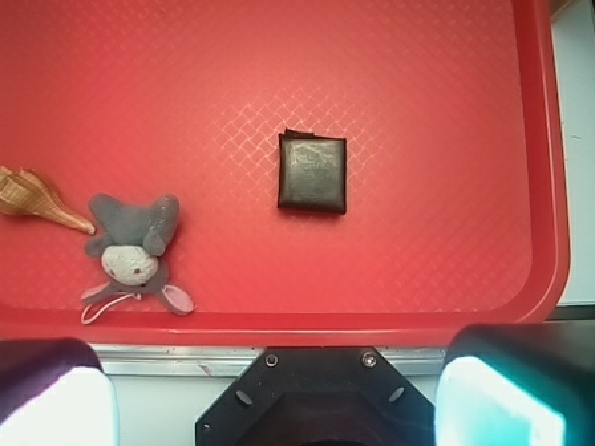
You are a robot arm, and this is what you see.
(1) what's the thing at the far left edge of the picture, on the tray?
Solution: a seashell
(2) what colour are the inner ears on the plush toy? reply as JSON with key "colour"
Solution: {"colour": "pink"}
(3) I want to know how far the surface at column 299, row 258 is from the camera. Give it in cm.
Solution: 30
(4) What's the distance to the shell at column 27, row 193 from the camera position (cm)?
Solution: 27
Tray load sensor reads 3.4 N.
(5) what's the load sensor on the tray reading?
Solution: The tray load sensor reads 3.4 N.
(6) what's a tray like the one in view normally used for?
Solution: holding or carrying things
